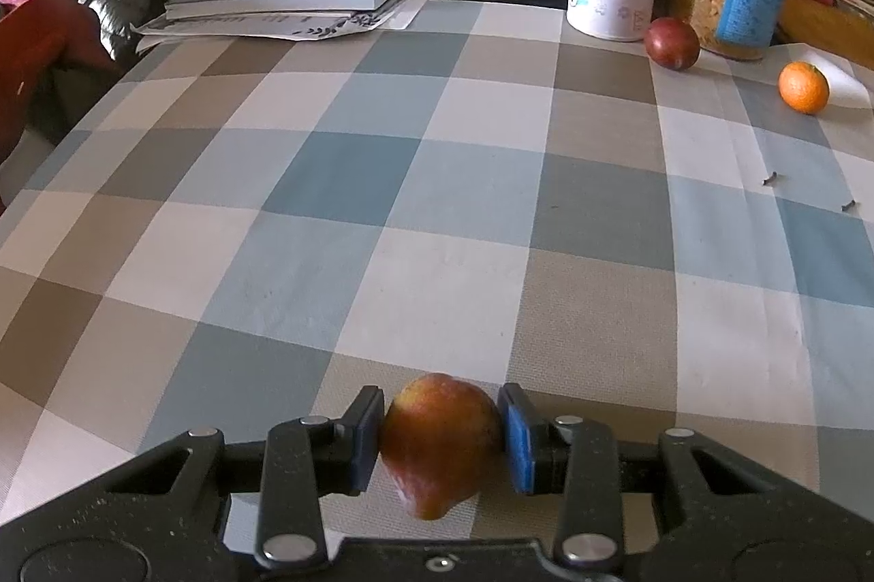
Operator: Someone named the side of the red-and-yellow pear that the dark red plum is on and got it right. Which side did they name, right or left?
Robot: Right
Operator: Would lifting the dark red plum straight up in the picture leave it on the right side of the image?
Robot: Yes
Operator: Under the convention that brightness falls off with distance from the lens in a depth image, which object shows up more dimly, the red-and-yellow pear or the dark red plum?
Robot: The dark red plum
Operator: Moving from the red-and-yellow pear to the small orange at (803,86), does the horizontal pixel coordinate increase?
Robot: Yes
